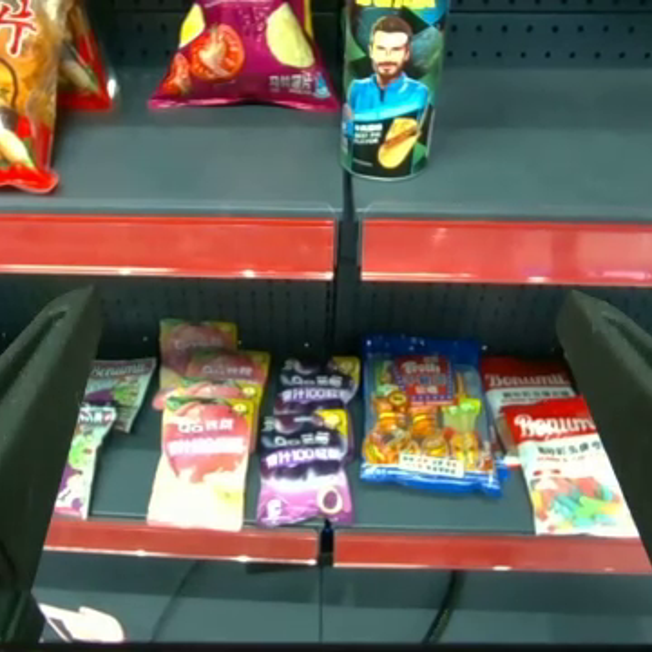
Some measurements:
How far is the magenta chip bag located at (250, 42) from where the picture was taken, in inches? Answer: 19.3 in
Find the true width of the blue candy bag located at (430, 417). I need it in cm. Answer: 14.9 cm
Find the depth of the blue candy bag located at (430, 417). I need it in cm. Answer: 74.1 cm
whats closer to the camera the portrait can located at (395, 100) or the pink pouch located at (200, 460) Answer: the portrait can
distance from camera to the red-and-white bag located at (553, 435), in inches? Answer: 28.3 in
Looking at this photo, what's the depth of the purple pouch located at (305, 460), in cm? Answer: 71.6 cm
